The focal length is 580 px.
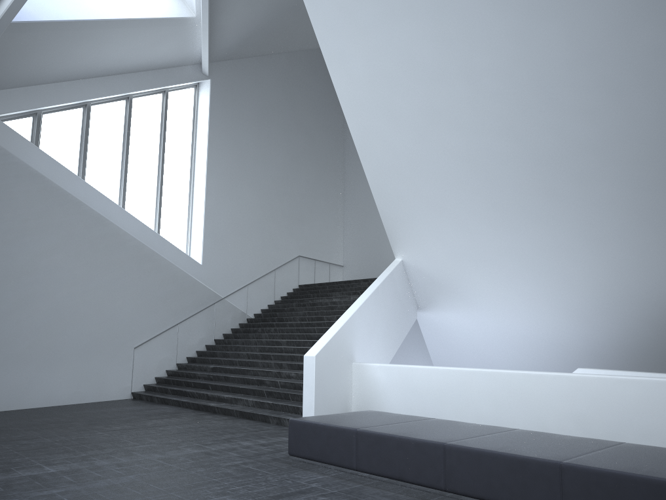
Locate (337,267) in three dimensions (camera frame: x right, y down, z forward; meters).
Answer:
(0.19, 0.71, 24.33)

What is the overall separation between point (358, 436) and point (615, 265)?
6889 millimetres

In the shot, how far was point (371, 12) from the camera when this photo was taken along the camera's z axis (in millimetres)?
10020

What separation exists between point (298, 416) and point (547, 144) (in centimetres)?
641

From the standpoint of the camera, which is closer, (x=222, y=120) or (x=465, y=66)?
(x=465, y=66)

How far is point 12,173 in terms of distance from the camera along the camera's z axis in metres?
12.5

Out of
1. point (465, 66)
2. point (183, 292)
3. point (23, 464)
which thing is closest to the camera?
point (23, 464)

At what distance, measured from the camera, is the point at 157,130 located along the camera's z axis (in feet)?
55.7

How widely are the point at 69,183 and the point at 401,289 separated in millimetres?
8591

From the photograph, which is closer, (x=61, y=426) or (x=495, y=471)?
(x=495, y=471)

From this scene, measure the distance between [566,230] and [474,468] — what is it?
6.86 m

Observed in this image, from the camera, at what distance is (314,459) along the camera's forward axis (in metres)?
6.77

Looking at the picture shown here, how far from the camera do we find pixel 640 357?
12.3 m

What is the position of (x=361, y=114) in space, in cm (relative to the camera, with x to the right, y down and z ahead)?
(61, -285, 1220)

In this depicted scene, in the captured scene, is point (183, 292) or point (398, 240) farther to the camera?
point (183, 292)

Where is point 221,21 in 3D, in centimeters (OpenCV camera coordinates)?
(-314, -639, 1629)

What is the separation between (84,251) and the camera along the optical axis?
13.9 metres

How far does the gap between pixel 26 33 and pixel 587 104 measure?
10348mm

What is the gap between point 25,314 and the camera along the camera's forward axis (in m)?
12.5

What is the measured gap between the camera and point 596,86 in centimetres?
839

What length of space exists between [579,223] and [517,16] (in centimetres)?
407

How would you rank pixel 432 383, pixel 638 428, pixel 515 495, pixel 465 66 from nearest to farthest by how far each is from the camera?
pixel 515 495 < pixel 638 428 < pixel 465 66 < pixel 432 383

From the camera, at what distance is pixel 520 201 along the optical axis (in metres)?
11.1
